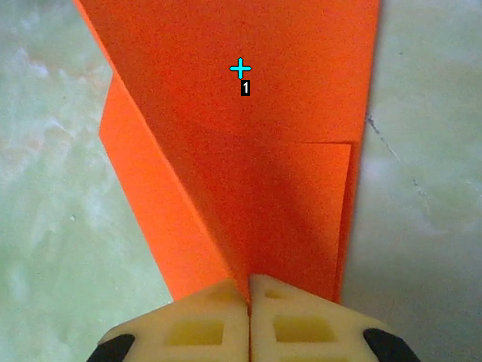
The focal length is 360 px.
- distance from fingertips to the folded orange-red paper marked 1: 6.5 cm
